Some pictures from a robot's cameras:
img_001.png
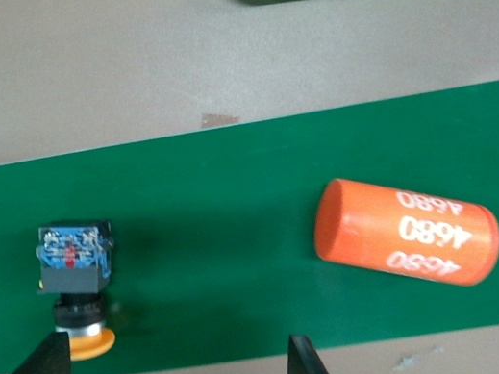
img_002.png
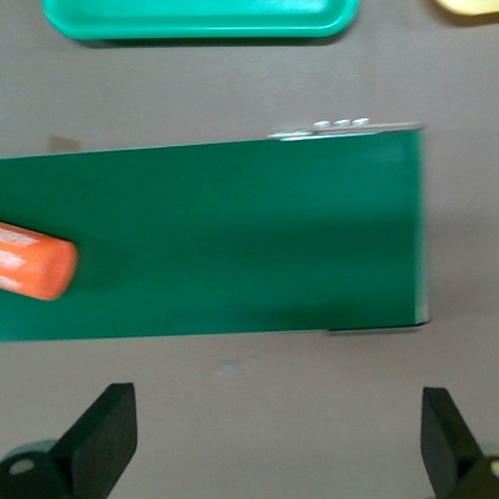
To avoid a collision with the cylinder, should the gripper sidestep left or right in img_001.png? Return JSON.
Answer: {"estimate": "left"}
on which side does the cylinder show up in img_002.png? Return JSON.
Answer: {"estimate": "left"}
